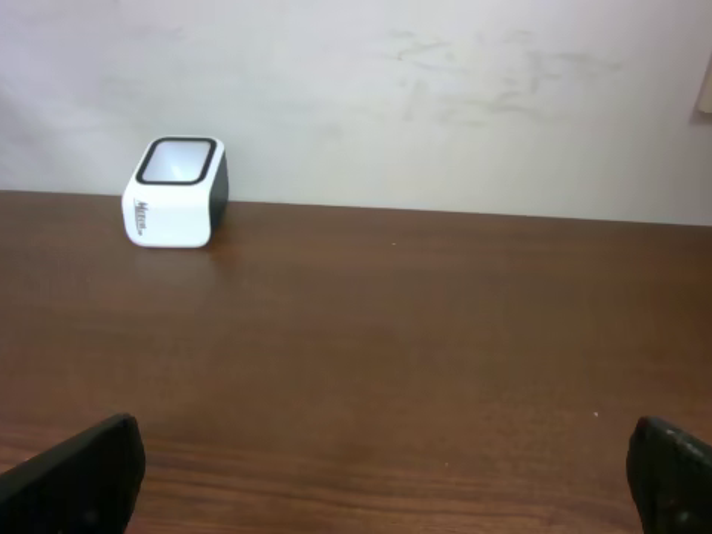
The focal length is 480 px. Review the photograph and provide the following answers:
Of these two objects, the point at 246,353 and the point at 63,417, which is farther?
the point at 246,353

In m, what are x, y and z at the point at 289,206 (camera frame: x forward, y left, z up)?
(0.629, 0.085, 0.078)

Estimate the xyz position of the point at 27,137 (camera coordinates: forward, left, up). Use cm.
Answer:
(63.2, 42.0, 16.6)

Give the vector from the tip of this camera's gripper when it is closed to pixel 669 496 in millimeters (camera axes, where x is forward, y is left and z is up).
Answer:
(-17, -48, -4)

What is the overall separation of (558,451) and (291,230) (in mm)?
373

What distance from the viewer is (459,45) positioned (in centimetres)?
52.7

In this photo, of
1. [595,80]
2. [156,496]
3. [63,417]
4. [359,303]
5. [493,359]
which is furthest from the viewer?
[595,80]

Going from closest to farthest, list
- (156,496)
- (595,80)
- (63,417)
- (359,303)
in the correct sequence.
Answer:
(156,496)
(63,417)
(359,303)
(595,80)

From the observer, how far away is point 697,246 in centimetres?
54.4

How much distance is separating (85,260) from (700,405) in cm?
56.1

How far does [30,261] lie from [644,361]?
579 mm

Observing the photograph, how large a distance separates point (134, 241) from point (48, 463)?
0.490 metres

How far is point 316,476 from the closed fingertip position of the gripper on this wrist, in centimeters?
21.0

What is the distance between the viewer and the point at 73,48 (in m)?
0.572

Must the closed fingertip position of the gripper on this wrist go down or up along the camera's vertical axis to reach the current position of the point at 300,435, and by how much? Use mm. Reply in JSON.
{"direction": "down", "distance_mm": 73}

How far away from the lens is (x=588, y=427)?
0.313m

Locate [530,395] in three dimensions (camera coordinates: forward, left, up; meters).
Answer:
(0.340, -0.125, -0.092)

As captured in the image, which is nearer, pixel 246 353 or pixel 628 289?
pixel 246 353

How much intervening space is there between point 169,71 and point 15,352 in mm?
357

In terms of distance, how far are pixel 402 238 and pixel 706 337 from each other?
30.9 centimetres

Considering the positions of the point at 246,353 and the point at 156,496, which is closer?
the point at 156,496

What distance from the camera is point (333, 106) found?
57.5 centimetres

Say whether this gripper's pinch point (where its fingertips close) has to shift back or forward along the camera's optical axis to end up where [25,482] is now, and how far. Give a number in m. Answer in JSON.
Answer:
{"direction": "back", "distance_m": 0.025}

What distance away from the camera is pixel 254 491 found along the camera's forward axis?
0.275m

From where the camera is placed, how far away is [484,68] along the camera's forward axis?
536mm

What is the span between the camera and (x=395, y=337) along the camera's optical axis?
15.66 inches

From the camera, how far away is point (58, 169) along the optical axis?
652mm
